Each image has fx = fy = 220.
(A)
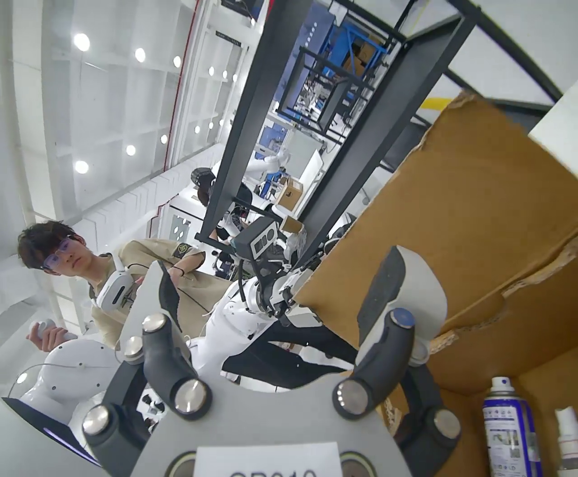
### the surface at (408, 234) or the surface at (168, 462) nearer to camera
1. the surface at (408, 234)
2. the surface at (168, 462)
2

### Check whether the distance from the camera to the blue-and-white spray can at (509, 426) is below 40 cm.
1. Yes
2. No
1

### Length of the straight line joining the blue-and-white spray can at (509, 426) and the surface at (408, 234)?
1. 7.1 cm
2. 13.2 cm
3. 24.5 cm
3

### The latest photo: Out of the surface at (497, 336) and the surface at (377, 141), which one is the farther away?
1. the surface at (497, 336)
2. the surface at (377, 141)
2

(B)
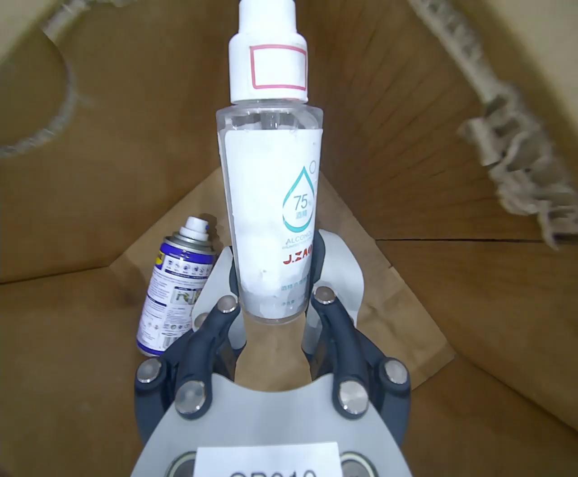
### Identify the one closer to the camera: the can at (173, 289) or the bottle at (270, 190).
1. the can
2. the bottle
2

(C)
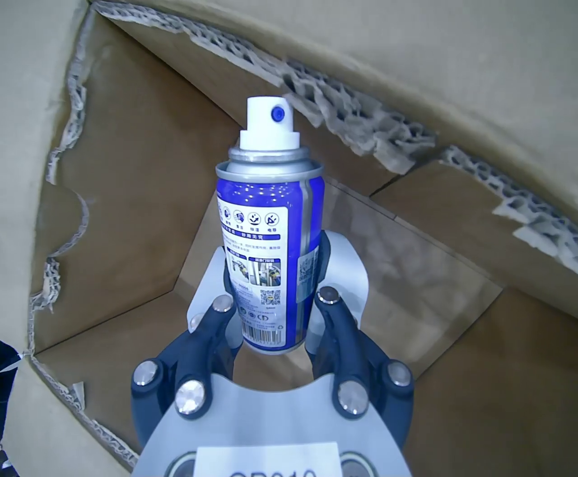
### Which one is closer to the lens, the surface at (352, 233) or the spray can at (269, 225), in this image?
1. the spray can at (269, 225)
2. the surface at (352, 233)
1

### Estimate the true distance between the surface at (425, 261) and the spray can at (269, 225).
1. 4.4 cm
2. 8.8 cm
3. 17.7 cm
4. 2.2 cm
3

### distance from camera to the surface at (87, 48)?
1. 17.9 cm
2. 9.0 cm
2

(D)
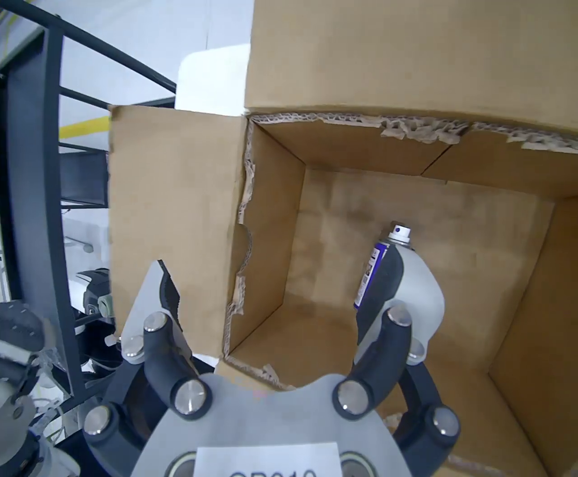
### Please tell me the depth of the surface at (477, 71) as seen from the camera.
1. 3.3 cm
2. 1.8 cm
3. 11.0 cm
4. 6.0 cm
3

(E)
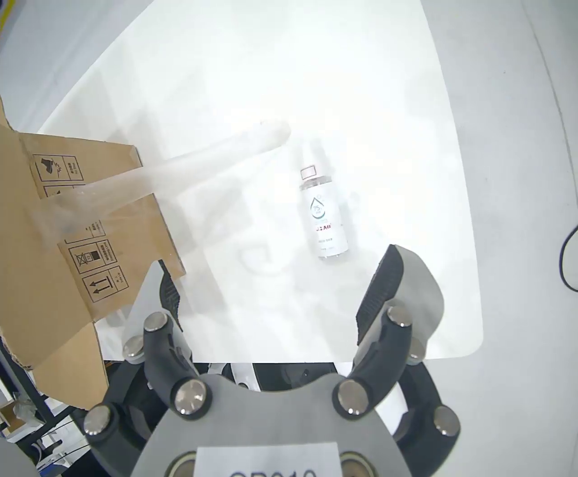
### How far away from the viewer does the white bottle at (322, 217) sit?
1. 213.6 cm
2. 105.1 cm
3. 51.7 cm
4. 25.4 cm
4

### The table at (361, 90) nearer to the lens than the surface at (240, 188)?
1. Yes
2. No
1

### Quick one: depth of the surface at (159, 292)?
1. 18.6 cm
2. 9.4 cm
2

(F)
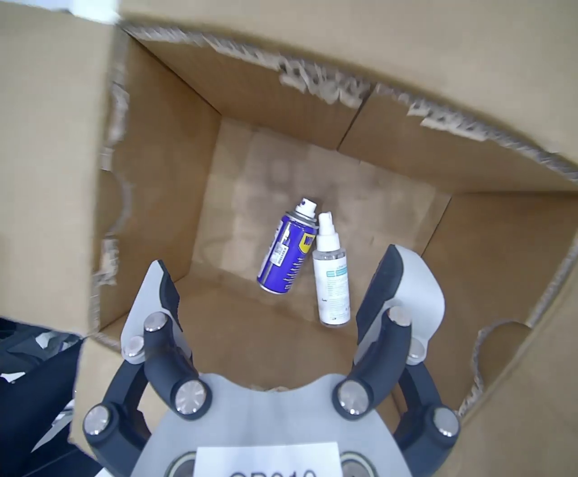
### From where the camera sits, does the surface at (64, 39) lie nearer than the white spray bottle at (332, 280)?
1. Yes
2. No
1

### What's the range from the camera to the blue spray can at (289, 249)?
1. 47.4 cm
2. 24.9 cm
2

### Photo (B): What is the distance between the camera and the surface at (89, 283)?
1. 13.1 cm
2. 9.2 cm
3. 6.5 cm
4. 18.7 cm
4

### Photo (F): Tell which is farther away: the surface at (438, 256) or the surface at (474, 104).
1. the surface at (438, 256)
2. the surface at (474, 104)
1

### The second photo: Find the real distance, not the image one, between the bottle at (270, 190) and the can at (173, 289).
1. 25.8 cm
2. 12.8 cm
2

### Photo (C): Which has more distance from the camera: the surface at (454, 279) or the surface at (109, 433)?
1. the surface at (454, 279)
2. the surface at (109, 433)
1

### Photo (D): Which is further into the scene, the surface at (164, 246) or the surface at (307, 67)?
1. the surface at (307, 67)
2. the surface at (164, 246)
2

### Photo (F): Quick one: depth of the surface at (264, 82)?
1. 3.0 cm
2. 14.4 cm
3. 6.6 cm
2

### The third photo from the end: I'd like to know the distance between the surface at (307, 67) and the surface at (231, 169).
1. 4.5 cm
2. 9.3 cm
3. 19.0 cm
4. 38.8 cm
2

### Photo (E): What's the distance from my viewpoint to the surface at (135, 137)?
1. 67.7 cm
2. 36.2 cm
2

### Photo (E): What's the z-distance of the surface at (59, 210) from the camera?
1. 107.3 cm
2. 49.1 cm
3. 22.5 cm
3

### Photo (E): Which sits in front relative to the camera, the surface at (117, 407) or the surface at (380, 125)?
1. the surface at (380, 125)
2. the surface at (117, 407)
2

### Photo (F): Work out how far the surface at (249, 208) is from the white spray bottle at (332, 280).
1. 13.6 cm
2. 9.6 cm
1

